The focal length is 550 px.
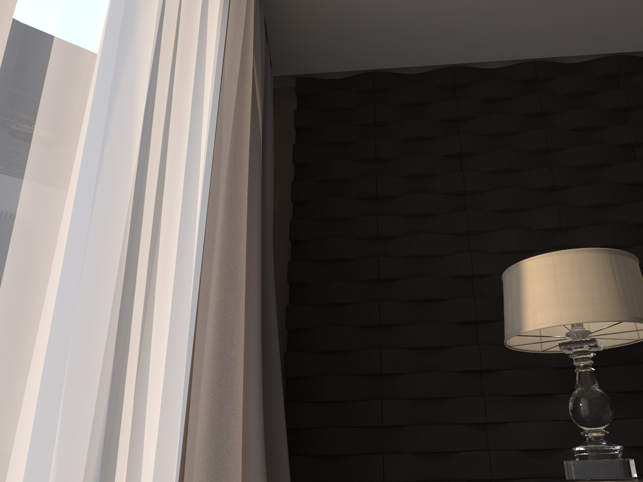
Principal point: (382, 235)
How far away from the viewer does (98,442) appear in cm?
71

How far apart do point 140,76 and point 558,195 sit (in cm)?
201

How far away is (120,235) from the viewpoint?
2.57 ft

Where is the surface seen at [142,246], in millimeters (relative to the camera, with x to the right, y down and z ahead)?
(-415, 19, 956)

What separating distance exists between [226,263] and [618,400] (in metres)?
1.56

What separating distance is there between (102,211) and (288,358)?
5.20ft

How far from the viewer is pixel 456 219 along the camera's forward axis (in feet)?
8.04

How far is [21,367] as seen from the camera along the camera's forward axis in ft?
1.74

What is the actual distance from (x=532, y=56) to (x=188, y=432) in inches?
90.5

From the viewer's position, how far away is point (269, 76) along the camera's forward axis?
2491 mm

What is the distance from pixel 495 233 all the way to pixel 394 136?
0.68 metres

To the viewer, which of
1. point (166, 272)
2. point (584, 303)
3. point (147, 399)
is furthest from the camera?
point (584, 303)

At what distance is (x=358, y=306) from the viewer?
2.34 metres

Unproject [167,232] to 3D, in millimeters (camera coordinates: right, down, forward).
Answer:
(-437, -6, 1127)

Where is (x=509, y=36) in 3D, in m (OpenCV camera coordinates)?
(0.60, -0.93, 2.59)

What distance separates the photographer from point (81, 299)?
727 mm

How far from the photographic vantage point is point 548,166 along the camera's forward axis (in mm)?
2556

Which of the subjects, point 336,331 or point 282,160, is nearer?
point 336,331

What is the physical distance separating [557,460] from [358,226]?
1.24 meters

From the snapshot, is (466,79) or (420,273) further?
(466,79)

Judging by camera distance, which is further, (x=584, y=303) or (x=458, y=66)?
(x=458, y=66)

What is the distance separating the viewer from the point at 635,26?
255 centimetres

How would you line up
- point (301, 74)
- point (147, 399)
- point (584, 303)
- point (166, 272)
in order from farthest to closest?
1. point (301, 74)
2. point (584, 303)
3. point (166, 272)
4. point (147, 399)
